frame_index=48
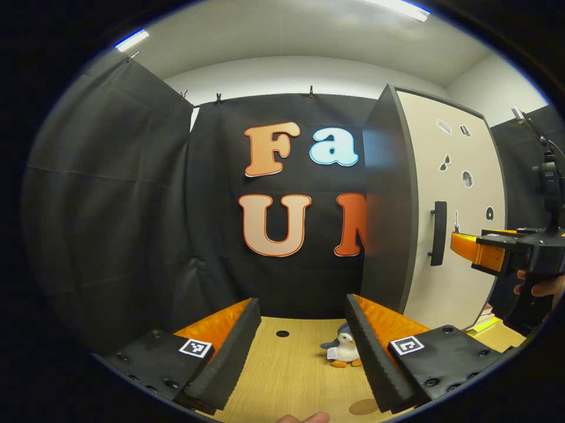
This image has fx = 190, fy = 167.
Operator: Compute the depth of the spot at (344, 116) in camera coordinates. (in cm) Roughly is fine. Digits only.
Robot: 85
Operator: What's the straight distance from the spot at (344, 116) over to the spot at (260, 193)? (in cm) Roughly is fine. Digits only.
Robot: 65
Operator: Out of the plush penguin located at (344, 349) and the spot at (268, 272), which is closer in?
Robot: plush penguin located at (344, 349)
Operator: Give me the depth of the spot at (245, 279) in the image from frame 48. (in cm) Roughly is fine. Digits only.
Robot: 86
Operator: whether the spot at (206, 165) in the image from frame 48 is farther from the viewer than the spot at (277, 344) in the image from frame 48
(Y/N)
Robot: Y
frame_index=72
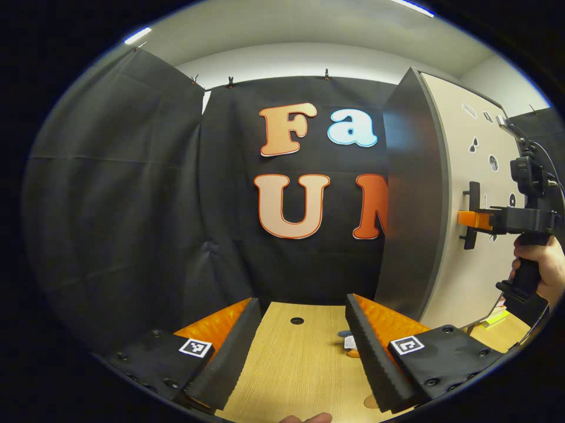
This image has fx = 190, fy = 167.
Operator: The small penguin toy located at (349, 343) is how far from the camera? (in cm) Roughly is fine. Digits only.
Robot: 41
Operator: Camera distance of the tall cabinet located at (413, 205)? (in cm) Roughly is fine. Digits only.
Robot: 40
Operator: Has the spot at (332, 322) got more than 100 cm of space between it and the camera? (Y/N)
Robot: N
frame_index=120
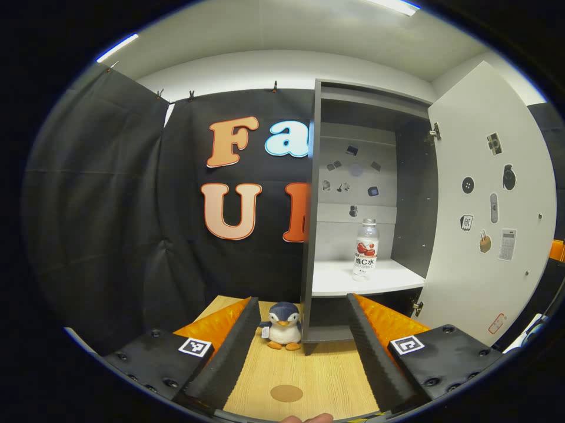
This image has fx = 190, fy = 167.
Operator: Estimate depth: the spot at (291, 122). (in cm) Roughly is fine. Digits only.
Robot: 90
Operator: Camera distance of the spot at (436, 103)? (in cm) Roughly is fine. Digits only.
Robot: 32
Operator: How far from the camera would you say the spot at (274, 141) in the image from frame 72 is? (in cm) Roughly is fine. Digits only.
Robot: 82
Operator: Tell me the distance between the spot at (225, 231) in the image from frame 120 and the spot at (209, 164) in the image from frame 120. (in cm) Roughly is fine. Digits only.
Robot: 41
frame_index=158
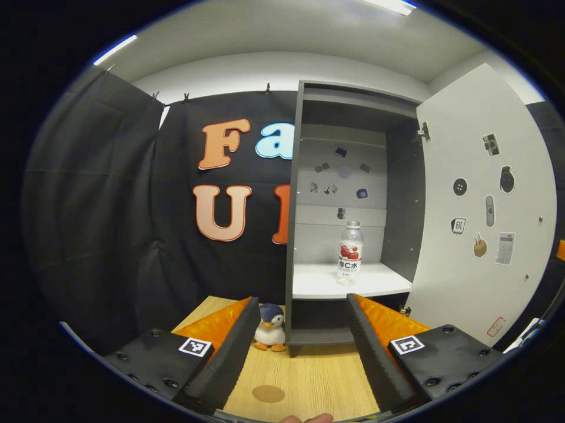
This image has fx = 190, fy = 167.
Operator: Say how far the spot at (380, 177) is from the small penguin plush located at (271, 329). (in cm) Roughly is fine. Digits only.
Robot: 76
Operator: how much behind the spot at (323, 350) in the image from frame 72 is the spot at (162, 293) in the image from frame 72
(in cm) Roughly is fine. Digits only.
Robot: 10
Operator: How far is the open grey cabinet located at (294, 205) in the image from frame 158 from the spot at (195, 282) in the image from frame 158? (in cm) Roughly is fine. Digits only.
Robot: 93
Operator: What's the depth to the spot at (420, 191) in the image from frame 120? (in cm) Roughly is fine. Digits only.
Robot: 49
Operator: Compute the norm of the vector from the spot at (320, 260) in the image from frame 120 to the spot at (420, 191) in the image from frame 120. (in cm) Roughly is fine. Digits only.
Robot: 46
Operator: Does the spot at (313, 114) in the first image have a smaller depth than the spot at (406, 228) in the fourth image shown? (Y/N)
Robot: N
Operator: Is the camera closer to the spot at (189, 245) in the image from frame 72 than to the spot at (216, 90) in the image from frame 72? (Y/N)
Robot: Y
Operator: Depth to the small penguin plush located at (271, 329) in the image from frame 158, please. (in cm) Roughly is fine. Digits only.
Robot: 51
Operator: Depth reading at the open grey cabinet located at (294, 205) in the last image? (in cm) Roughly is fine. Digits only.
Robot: 40
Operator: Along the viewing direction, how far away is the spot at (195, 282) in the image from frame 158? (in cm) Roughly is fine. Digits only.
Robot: 96
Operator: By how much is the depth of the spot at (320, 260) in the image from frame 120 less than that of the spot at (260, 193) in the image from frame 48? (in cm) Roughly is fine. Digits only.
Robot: 17
